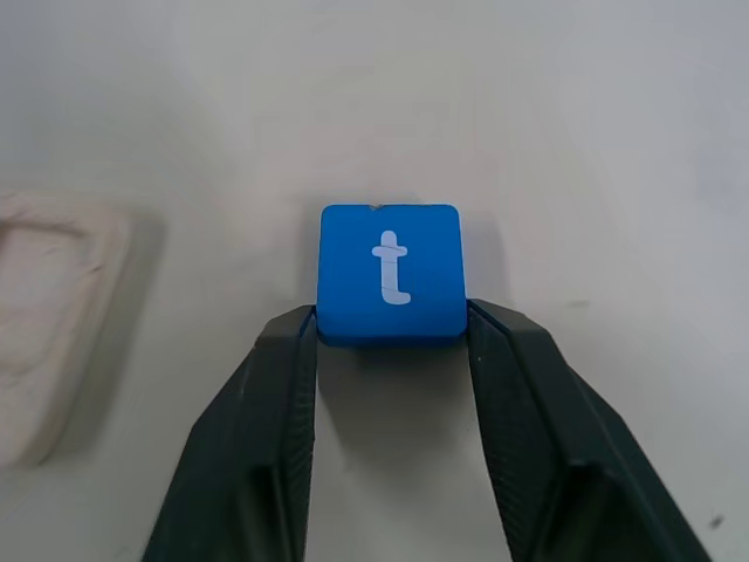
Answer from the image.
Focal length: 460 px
Query: In this image, is the blue block narrower than 2 centimeters?
Result: No
Query: I want to know how far the blue block is from the camera. (Unit: cm) Round it. Number only.
Result: 10
